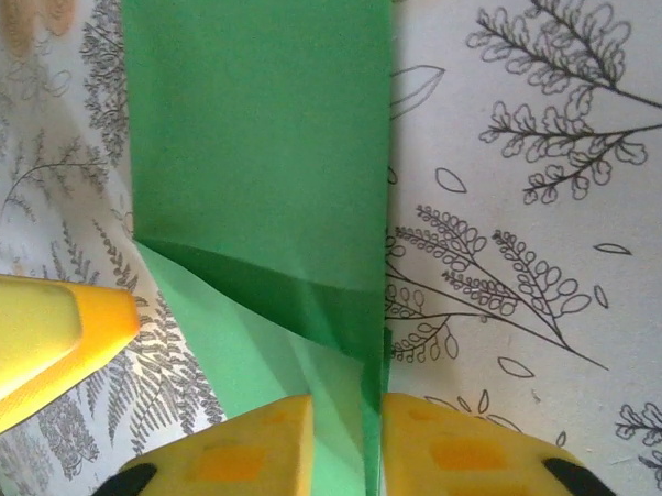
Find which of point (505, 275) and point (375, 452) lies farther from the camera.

Point (375, 452) is further.

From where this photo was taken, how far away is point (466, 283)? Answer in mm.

I'd say 82 mm.

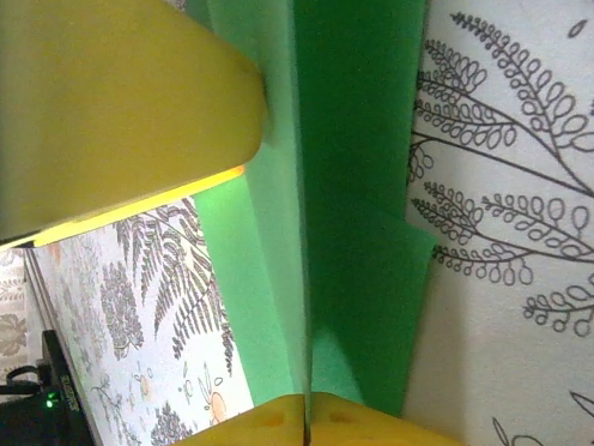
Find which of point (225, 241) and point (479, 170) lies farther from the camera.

Point (225, 241) is further.

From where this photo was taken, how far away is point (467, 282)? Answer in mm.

I'd say 71 mm.

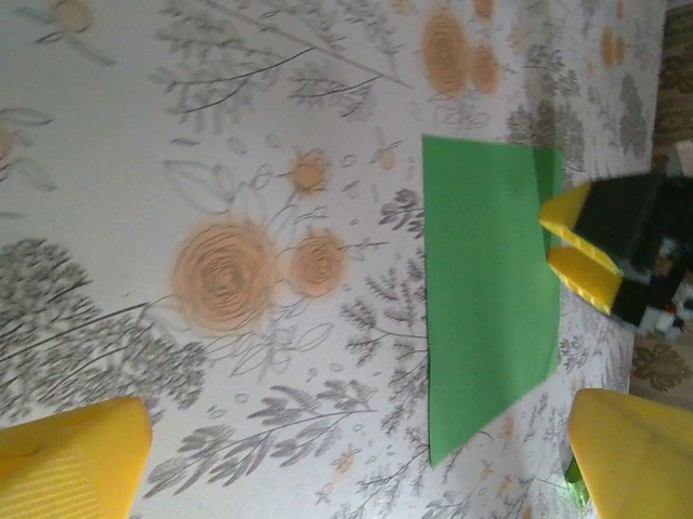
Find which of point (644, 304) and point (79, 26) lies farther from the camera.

Point (644, 304) is further.

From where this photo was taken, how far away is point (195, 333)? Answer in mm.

I'd say 146 mm.

